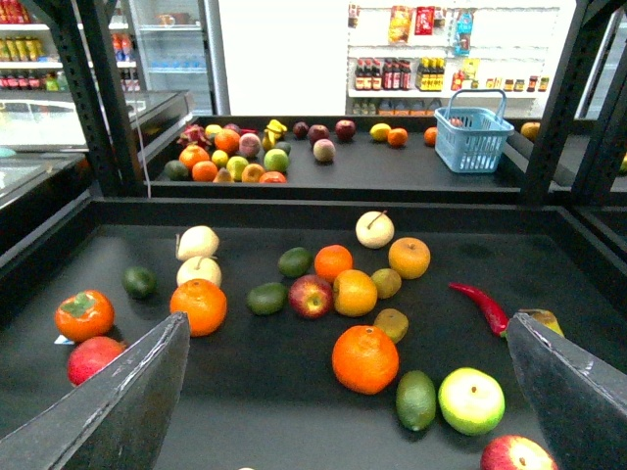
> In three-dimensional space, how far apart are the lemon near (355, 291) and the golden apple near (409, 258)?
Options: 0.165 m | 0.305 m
0.165 m
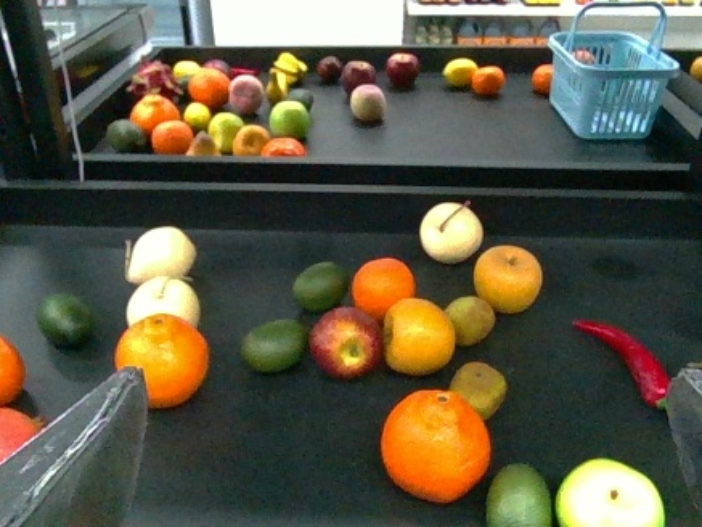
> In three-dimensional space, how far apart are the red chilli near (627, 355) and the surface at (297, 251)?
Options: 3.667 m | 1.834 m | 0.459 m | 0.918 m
0.459 m
